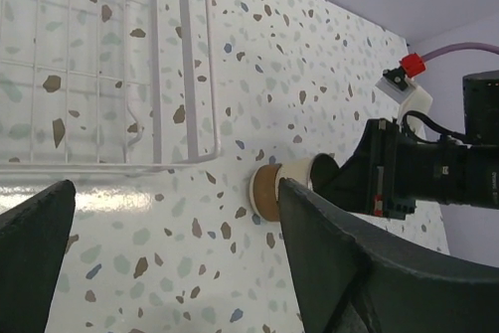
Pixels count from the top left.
Is the dish rack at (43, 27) left or right of the gripper, and by how much?
A) right 13.6 cm
B) left 13.6 cm
-> B) left 13.6 cm
Depth of the dish rack from the viewer?
A) 10.8 cm
B) 24.2 cm
C) 36.1 cm
D) 16.2 cm
-> C) 36.1 cm
